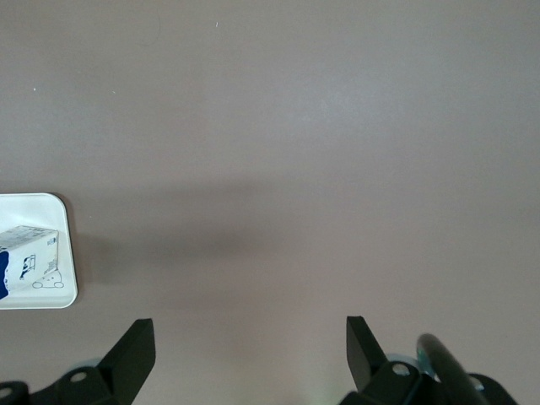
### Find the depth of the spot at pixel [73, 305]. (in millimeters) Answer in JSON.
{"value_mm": 621}

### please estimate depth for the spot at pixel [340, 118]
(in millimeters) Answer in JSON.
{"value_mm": 545}

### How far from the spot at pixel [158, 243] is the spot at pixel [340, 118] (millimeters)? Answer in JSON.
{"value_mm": 390}

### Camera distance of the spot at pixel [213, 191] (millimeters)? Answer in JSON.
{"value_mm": 573}

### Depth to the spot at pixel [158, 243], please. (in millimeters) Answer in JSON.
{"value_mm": 594}

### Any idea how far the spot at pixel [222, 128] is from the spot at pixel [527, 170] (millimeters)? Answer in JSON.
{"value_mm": 527}

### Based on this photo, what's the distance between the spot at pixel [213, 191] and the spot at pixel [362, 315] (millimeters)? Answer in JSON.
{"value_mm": 361}

